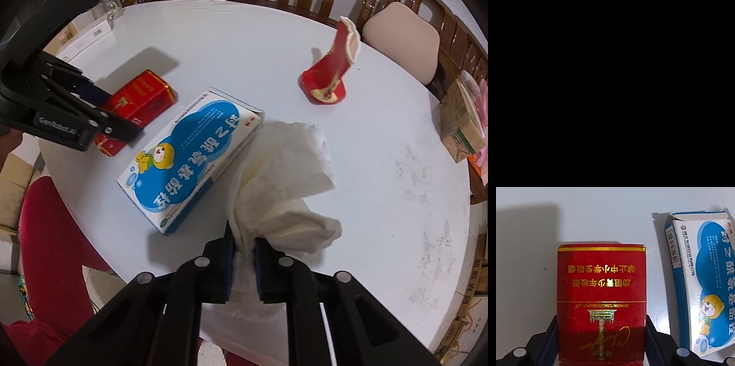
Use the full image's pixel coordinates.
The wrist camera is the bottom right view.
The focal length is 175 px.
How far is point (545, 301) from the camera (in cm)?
12.8
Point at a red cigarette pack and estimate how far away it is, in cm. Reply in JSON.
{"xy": [602, 299], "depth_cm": 10.2}
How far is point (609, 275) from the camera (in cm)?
10.3
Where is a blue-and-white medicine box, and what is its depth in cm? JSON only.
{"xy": [705, 279], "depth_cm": 11.7}
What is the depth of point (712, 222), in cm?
12.0
